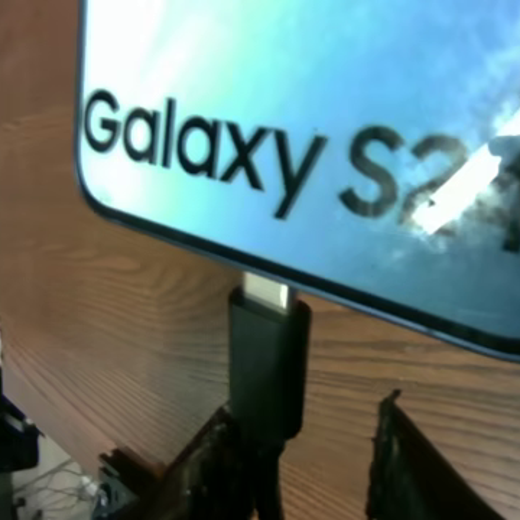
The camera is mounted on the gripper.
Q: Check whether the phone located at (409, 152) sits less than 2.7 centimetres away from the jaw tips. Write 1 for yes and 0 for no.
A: 0
